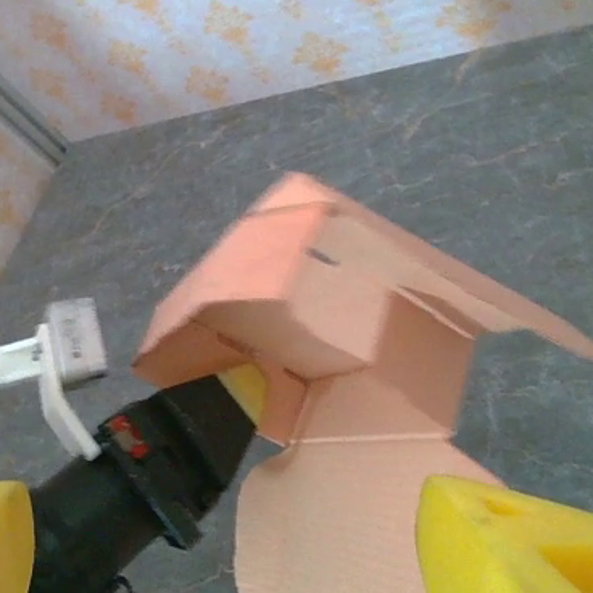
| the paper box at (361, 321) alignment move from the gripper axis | 5.1 cm right, then 4.4 cm down |
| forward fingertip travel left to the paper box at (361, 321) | 12.7 cm |
